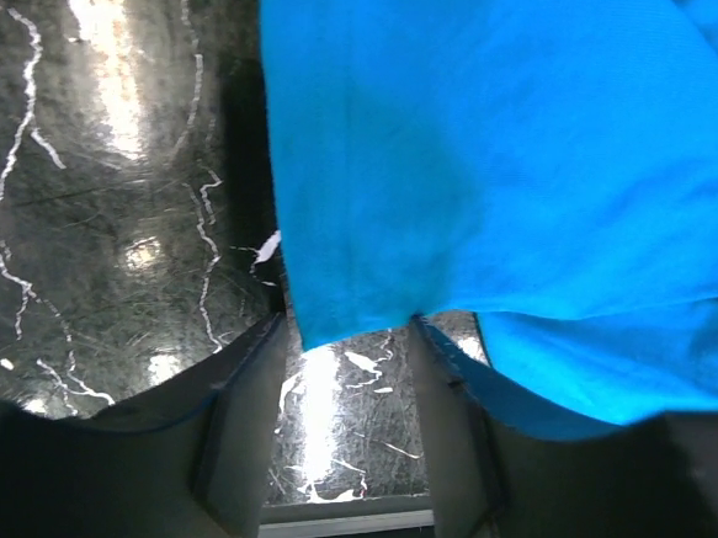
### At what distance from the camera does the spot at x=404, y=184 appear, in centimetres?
12.4 centimetres from the camera.

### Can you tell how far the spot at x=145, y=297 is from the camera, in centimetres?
The depth is 13.9 centimetres.

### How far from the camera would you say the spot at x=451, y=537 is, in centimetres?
8.6 centimetres or so.

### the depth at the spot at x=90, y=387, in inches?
I'd estimate 6.0 inches.

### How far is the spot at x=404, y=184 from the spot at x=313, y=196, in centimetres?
About 2.4 centimetres.

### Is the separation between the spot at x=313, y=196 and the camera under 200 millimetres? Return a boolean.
true

